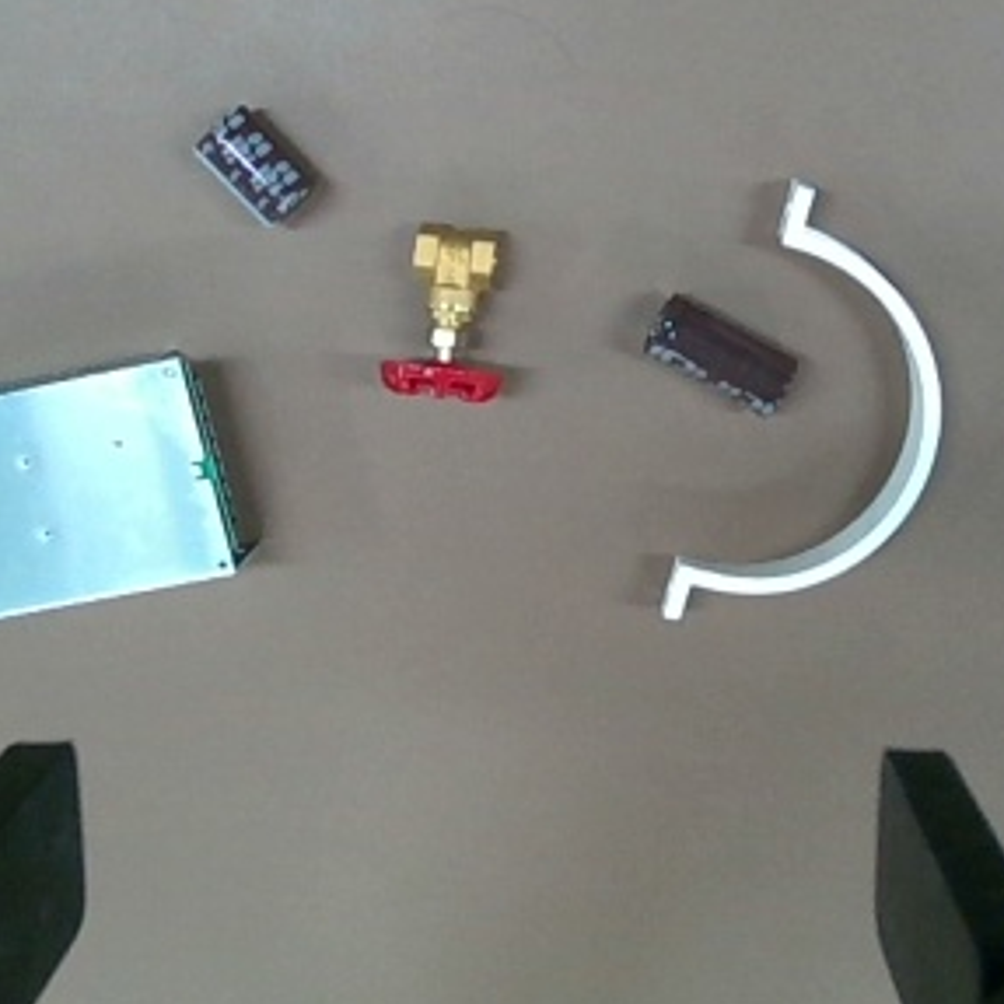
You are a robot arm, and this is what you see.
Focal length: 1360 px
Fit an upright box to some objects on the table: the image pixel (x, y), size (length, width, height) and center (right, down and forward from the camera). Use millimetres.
white curved plastic handle: [907, 481], [195, 95, 25], [139, -32, 586] mm

